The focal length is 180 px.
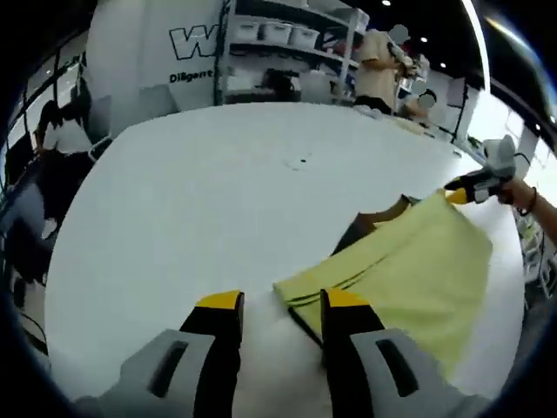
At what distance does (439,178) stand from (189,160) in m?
0.608

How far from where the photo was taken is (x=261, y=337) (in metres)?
0.114

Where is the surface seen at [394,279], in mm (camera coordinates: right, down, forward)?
(109, 68, 147)

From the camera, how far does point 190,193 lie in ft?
0.749

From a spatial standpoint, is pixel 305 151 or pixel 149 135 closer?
pixel 305 151

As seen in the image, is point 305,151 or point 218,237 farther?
point 305,151

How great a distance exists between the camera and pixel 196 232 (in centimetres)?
18.2

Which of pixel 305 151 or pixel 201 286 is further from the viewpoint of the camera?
pixel 305 151

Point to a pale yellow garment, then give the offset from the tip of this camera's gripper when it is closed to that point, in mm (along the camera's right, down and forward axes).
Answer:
(409, 270), offset (136, 14, 30)

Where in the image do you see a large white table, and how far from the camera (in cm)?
(174, 200), 21.6 cm

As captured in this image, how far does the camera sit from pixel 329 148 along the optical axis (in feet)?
1.245

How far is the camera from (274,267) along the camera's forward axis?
162mm

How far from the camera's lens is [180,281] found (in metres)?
0.139

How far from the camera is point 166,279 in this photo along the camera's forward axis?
0.451ft

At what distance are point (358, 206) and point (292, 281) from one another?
14.9 centimetres

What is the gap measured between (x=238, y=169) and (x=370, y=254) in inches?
8.75

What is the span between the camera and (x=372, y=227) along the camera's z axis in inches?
7.91

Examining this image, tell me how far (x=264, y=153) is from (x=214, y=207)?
6.29 inches

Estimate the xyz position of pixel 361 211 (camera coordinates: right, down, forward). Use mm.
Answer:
(105, 3, 230)
